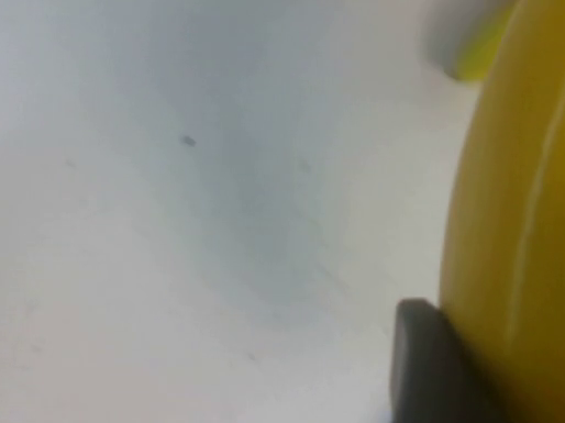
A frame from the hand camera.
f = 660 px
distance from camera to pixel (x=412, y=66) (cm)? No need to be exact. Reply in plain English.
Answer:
Relative to the camera, pixel (x=412, y=66) sits at a depth of 28 cm.
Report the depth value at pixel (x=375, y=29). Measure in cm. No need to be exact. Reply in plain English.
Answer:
Pixel (x=375, y=29) is at a depth of 28 cm.
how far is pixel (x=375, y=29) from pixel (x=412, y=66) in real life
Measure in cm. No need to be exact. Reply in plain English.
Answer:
The straight-line distance between pixel (x=412, y=66) and pixel (x=375, y=29) is 2 cm.
